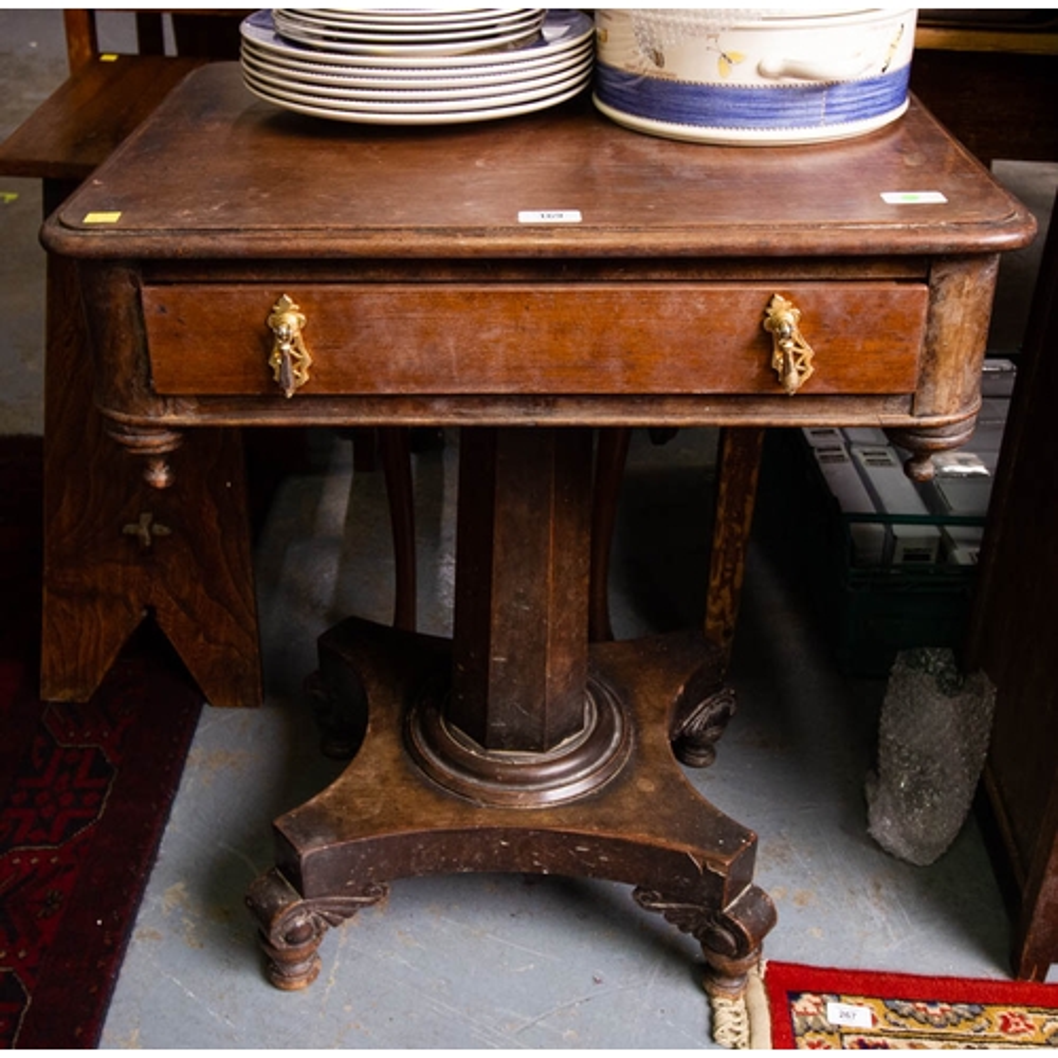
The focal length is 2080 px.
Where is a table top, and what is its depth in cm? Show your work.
Position in the image: (519, 191)
Edges: (87, 183), (1027, 216)
Size in pixels = sqrt((1027 - 87)^2 + (216 - 183)^2) = 941 px
Actual size ≈ 62.4 cm
Distance from the camera = focal length * actual size / size in pixels = 2080 * 62.4 / 941 = 137.9 cm
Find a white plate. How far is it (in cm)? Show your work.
Position in the image: (407, 75)
Edges: (246, 62), (589, 62)
Size in pixels = 589 - 246 = 343 px
Actual size ≈ 23.2 cm
Distance from the camera = focal length * actual size / size in pixels = 2080 * 23.2 / 343 = 140.7 cm
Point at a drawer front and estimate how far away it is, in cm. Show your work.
Position in the image: (536, 339)
Edges: (149, 339), (923, 333)
Size in pixels = sqrt((923 - 149)^2 + (339 - 333)^2) = 774 px
Actual size ≈ 50.4 cm
Distance from the camera = focal length * actual size / size in pixels = 2080 * 50.4 / 774 = 135.4 cm
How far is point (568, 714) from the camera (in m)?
1.719
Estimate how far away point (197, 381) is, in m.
1.372
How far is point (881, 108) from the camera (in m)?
1.442
